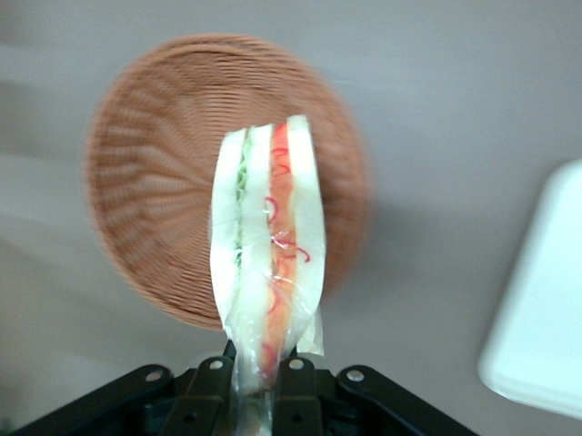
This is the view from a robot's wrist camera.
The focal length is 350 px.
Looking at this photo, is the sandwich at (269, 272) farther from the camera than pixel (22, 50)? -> no
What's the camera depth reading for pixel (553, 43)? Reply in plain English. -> It's roughly 31.8 cm from the lens.
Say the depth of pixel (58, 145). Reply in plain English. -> Somewhere near 42.2 cm.
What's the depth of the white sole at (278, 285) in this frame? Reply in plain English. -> I can't see the white sole here.
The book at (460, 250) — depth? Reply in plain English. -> I can't find the book in this picture.
